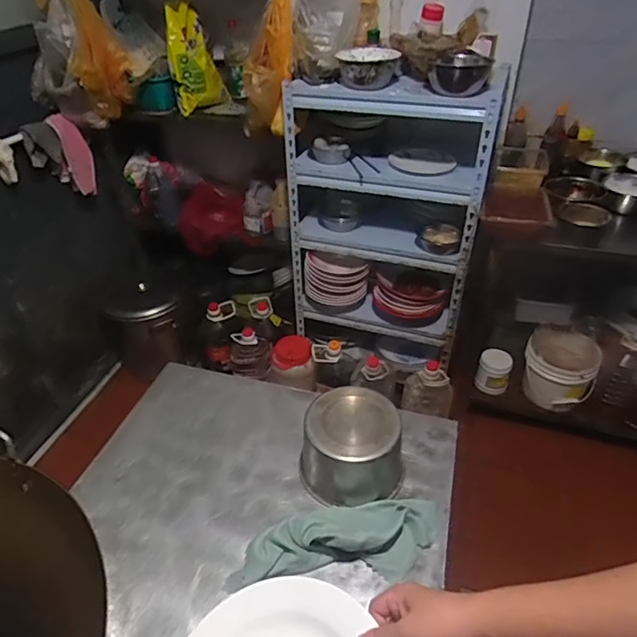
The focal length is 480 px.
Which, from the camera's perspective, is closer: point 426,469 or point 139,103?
point 426,469

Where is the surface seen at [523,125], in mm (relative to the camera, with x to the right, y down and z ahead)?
(736, -693, 1737)

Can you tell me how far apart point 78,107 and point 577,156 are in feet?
5.741

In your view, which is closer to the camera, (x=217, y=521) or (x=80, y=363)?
(x=217, y=521)

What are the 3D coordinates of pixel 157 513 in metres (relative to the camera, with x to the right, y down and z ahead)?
(-0.252, 0.305, 0.759)

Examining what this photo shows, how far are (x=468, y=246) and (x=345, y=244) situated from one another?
408 millimetres

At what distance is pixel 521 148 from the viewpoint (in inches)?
67.32

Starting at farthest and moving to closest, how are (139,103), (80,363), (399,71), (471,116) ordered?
(80,363)
(139,103)
(399,71)
(471,116)

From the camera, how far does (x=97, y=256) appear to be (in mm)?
1975

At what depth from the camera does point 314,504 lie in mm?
776

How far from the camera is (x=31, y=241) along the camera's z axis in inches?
67.97

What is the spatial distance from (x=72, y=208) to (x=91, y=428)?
92.6 centimetres

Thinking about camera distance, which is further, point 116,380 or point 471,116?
point 116,380

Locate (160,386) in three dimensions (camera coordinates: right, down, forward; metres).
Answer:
(-0.320, 0.138, 0.983)

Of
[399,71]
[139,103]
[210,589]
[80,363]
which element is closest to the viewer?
[210,589]

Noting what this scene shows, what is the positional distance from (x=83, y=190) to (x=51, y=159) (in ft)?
0.537

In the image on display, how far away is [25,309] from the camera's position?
1741 mm

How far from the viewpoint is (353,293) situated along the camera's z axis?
5.830ft

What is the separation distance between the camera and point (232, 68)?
6.223ft

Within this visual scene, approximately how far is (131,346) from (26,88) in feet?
3.315

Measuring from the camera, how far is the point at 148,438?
877mm

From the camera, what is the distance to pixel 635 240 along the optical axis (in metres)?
1.445

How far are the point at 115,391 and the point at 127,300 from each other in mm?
424
